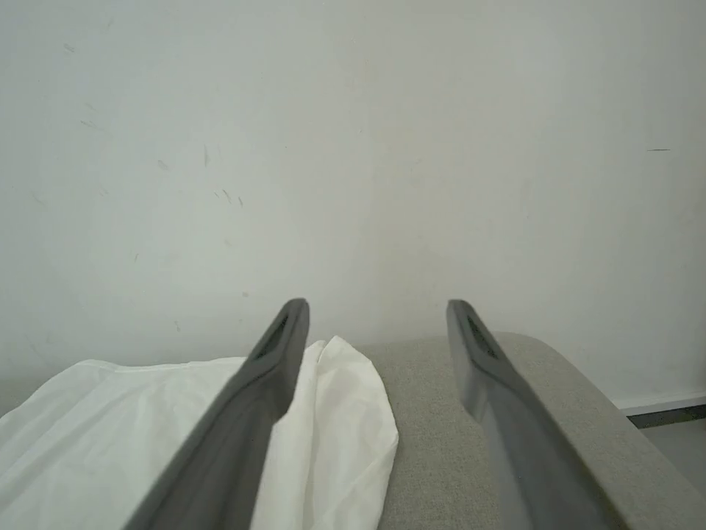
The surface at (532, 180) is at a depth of 53.7 centimeters.
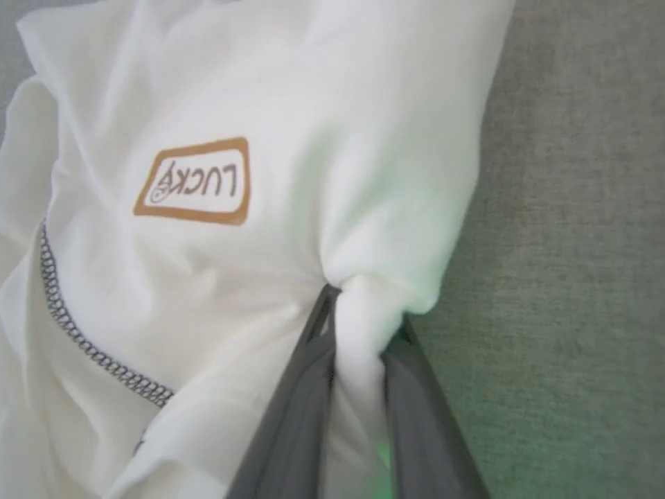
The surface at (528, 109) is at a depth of 10.4 centimeters.
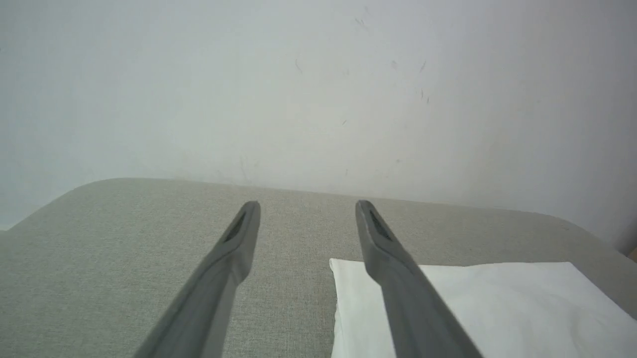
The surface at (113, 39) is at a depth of 46.8 centimeters.
